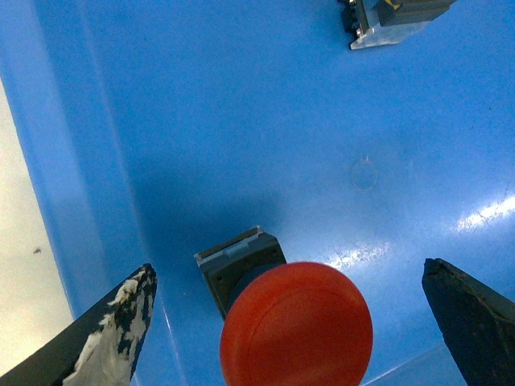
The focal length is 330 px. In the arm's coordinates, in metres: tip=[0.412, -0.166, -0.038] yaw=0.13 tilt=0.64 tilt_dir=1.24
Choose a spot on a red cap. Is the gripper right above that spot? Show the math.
Red cap: at (296, 326)
Going straight down, the gripper lands at: (293, 273)
Error right in the image ≈ -0.009 m
Error up in the image ≈ -0.008 m
Image right, in the arm's axes = (cos(yaw), sin(yaw)) = (cos(0.13), sin(0.13)) = (0.992, 0.130)
Image up, in the arm's axes = (-sin(yaw), cos(yaw)) = (-0.130, 0.992)
Move = error right × image right + error up × image up = -0.009 × (0.992, 0.130) + (-0.008) × (-0.130, 0.992) = (-0.008, -0.009) m
Goal = tip + move = (0.412, -0.166) + (-0.008, -0.009) = (0.404, -0.175) m
Length of the move = √((-0.008)² + (-0.009)²) = 0.012 m
Lined up (within 0.02 m)? 0.012 < 0.02, so yes
